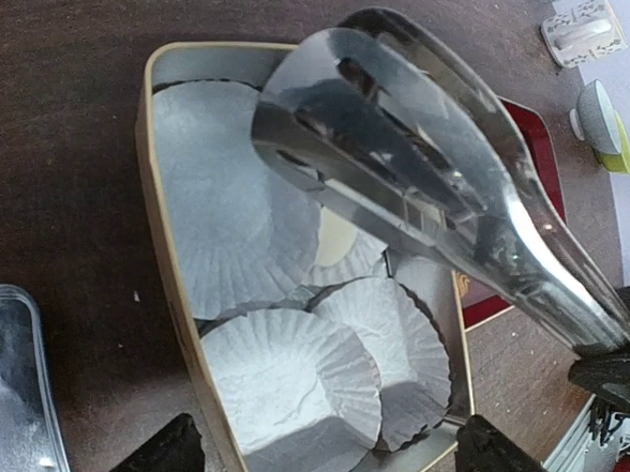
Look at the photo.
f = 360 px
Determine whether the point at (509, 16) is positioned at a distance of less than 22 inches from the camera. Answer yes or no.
yes
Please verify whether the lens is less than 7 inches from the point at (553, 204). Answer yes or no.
no
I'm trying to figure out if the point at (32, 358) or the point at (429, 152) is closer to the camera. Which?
the point at (429, 152)
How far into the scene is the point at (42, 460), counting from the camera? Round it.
approximately 4 inches
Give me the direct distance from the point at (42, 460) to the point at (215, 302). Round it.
approximately 4 inches
